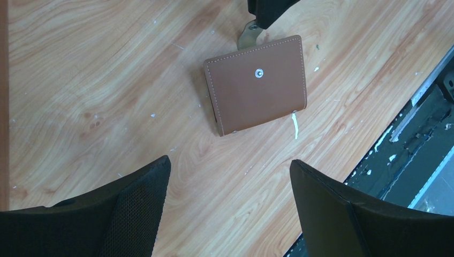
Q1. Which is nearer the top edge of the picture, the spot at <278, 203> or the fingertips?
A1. the fingertips

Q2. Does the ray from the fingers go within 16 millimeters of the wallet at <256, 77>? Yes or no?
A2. no

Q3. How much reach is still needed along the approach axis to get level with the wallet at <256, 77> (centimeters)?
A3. approximately 10.5 centimeters

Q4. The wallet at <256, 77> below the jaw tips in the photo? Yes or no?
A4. no

